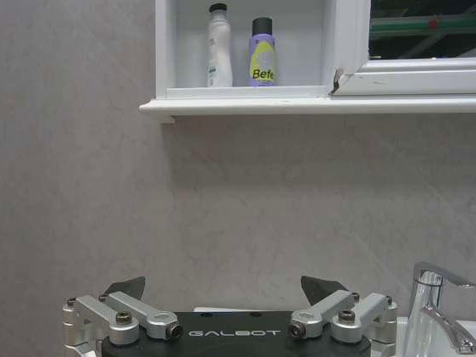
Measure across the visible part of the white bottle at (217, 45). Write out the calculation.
Physical size: about 3.7 cm
Endpoints: (209, 45), (230, 45)
Size in pixels = 230 - 209 = 21 px
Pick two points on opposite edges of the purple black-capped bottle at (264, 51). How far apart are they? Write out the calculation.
Physical size: about 4.2 cm
Endpoints: (249, 51), (274, 51)
Size in pixels = 274 - 249 = 25 px
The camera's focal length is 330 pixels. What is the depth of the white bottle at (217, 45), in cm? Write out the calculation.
Distance from the camera = focal length * physical size / size in pixels = 330 * 3.7 / 21 = 58.1 cm
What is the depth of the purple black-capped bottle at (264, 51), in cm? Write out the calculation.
Distance from the camera = focal length * physical size / size in pixels = 330 * 4.2 / 25 = 55.4 cm
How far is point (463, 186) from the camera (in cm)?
59.0
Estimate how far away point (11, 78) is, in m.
0.680
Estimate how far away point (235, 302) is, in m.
0.670
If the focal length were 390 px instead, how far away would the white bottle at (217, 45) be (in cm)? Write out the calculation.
Distance from the camera = focal length * physical size / size in pixels = 390 * 3.7 / 21 = 68.7 cm
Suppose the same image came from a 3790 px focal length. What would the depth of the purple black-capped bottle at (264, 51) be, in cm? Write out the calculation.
Distance from the camera = focal length * physical size / size in pixels = 3790 * 4.2 / 25 = 636.7 cm
